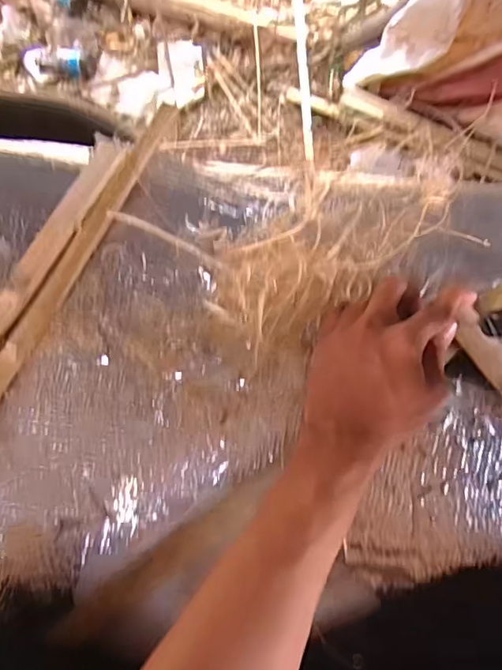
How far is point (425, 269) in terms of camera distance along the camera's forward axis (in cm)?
45.5

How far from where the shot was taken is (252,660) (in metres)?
0.274

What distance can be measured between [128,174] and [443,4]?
0.688 meters

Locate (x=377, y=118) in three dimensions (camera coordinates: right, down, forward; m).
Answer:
(0.260, -0.444, 1.084)

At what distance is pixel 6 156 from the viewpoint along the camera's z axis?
0.477 m

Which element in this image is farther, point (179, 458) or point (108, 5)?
point (108, 5)

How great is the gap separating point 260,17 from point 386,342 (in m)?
1.109

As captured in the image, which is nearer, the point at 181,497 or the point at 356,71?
the point at 181,497

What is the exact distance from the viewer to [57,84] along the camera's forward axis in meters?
1.253

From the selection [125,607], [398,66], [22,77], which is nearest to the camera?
[125,607]

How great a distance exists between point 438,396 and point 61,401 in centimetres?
29.2

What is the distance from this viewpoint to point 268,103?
1168mm

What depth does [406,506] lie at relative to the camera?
0.412 m

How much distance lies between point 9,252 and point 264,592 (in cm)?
34.5

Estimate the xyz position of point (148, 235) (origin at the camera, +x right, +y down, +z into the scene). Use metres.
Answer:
(-0.087, -0.084, 0.450)

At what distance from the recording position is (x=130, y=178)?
1.502 feet

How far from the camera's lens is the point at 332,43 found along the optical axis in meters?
1.147

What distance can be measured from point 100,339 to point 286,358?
0.153 m

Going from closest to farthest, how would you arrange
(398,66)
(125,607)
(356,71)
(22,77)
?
1. (125,607)
2. (398,66)
3. (356,71)
4. (22,77)

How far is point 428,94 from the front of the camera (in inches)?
41.41

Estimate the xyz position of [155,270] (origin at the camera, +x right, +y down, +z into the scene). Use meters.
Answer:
(-0.080, -0.054, 0.446)

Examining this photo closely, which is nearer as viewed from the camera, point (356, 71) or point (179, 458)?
point (179, 458)

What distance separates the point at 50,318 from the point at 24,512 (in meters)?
0.155
